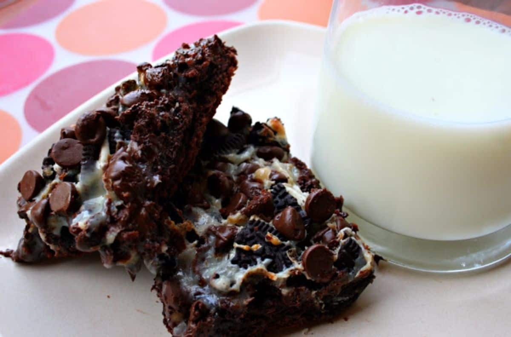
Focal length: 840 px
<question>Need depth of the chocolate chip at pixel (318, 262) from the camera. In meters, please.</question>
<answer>0.216</answer>
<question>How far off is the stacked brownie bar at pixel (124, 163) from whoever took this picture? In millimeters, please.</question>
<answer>210</answer>
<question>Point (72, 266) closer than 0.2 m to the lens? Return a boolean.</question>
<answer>false</answer>
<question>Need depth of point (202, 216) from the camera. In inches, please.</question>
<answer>9.1</answer>
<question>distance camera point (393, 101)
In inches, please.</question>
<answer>8.7</answer>
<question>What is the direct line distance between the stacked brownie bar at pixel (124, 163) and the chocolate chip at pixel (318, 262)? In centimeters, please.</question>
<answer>5.5</answer>
